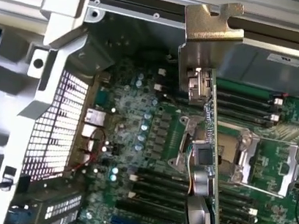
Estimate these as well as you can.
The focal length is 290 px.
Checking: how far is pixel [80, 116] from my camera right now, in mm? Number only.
349

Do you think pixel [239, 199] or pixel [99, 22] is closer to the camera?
pixel [99, 22]

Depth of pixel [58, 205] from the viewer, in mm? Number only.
300

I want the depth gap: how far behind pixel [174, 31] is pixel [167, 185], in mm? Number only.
112

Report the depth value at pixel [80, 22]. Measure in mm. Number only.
242

